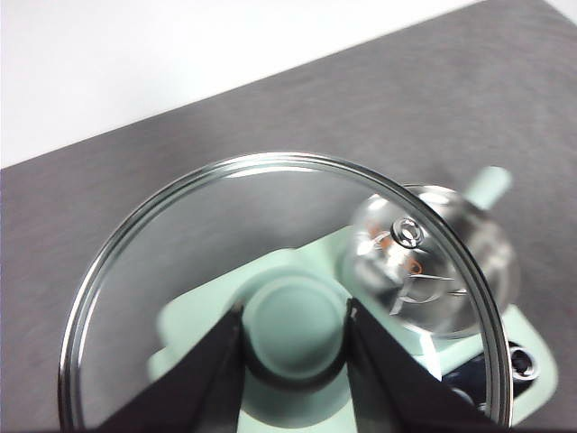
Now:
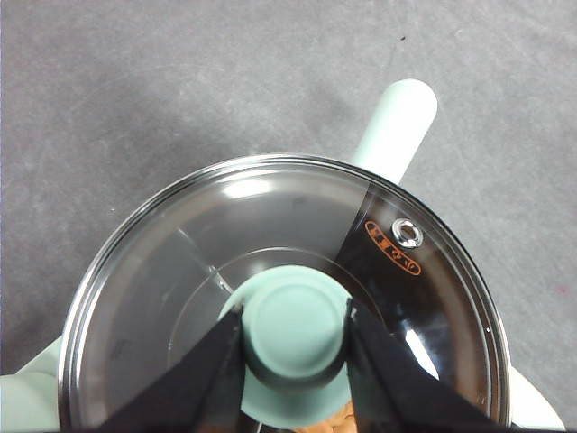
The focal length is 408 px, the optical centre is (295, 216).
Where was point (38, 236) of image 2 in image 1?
[275, 206]
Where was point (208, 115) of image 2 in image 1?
[371, 165]
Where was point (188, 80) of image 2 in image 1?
[363, 144]
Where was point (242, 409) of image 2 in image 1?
moved
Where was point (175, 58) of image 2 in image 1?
[357, 131]
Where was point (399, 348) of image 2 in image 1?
on the gripper
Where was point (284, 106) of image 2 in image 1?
[415, 170]
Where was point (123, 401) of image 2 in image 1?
on the gripper
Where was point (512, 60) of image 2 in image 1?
[562, 174]
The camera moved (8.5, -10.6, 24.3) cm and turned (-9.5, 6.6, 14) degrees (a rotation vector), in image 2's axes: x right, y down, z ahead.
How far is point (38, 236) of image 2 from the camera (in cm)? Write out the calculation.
In image 1: (275, 206)
Lens distortion: small
Without the rotation = (275, 206) rotated by (9.5, -6.6, -14) degrees = (217, 149)
Parallax in x = 217 - 38 = 179 px
Pixels from centre = 217 - 295 = -78 px
Depth = (focal length * move right - pixels from centre * move ahead) / parallax = (408 * 8.5 - (-78) * 24.3) / 179 = (3468 - (-1895.4)) / 179 = 5363.4 / 179 = 30.0 cm
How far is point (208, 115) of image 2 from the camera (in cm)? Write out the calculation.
In image 1: (371, 165)
Lens distortion: small
Without the rotation = (371, 165) rotated by (9.5, -6.6, -14) degrees = (302, 84)
Parallax in x = 302 - 208 = 94 px
Pixels from centre = 302 - 295 = 7 px
Depth = (focal length * move right - pixels from centre * move ahead) / parallax = (408 * 8.5 - 7 * 24.3) / 94 = (3468 - 170.1) / 94 = 3297.9 / 94 = 35.1 cm
